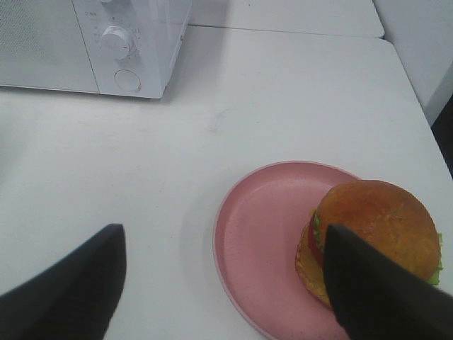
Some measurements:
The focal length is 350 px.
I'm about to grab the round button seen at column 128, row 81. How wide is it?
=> 34 mm.
